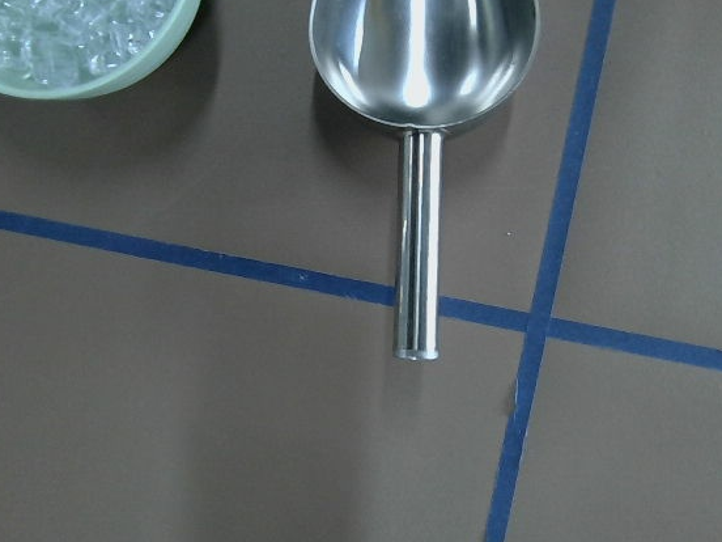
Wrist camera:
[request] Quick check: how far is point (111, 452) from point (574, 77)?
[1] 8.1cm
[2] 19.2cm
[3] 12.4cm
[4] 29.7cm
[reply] 4
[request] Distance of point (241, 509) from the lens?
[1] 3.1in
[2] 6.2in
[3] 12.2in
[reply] 3
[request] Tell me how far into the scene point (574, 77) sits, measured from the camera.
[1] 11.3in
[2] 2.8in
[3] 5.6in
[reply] 1
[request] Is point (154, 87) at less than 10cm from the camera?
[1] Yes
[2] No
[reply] 2
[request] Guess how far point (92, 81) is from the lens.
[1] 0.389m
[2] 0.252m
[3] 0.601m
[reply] 2
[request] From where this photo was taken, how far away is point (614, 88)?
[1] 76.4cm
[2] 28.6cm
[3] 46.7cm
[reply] 2
